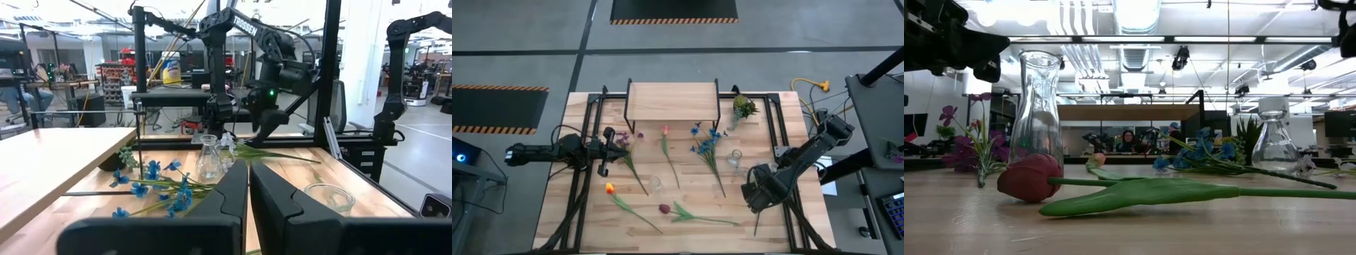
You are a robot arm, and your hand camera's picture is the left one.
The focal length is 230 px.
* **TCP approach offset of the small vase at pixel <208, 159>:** 397 mm
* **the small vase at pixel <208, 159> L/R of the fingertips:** left
